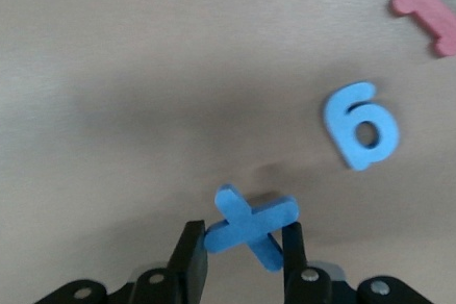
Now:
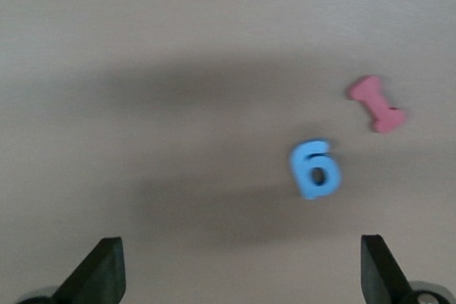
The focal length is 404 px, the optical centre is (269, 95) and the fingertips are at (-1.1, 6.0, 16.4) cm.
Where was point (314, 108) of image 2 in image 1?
[347, 40]
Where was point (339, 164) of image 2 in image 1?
[393, 112]
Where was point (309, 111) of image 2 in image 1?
[340, 45]
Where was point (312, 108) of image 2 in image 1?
[344, 40]
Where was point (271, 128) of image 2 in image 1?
[288, 78]
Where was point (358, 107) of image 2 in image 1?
[409, 26]
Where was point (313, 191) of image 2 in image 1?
[364, 156]
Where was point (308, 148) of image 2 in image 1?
[346, 96]
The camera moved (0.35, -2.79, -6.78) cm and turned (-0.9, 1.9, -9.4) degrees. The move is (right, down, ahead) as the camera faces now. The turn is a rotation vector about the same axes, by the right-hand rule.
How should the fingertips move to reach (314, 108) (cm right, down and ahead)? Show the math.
In image 1: (347, 40)
Lens distortion: small
Corrected for the turn = (347, 40) rotated by (0.9, -1.9, 9.4) degrees = (342, 46)
Disparity in y = 46 - 108 = -62 px
Pixels from centre = 46 - 95 = -49 px
Depth = (focal length · move down - pixels from centre · move ahead) / disparity = (404 · (-2.79) - (-49) · (-6.78)) / (-62) = (-1127.16 - 332.22) / (-62) = -1459.38 / (-62) = 23.5 cm
Right of the camera = (x - centre x) · depth / focal length = (314 - 269) · 23.5 / 404 = 2.6 cm
Down from the camera = (y - centre y) · depth / focal length = (108 - 95) · 23.5 / 404 = 0.8 cm
From the fingertips = (right, down, depth) - fingertips = (2.6, 0.8, 23.5) - (-1.1, 6.0, 16.4) = (3.7, -5.2, 7.1) cm
If I closed now, would that point be between the fingertips? no
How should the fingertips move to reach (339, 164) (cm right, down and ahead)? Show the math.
In image 1: (393, 112)
Lens distortion: small
Corrected for the turn = (393, 112) rotated by (0.9, -1.9, 9.4) degrees = (375, 124)
Disparity in y = 124 - 164 = -40 px
Pixels from centre = 124 - 95 = 29 px
Depth = (focal length · move down - pixels from centre · move ahead) / disparity = (404 · (-2.79) - 29 · (-6.78)) / (-40) = (-1127.16 - (-196.62)) / (-40) = -930.54 / (-40) = 23.3 cm
Right of the camera = (x - centre x) · depth / focal length = (339 - 269) · 23.3 / 404 = 4.0 cm
Down from the camera = (y - centre y) · depth / focal length = (164 - 95) · 23.3 / 404 = 4.0 cm
From the fingertips = (right, down, depth) - fingertips = (4.0, 4.0, 23.3) - (-1.1, 6.0, 16.4) = (5.1, -2.0, 6.9) cm
If I closed now, would that point be between the fingertips? no
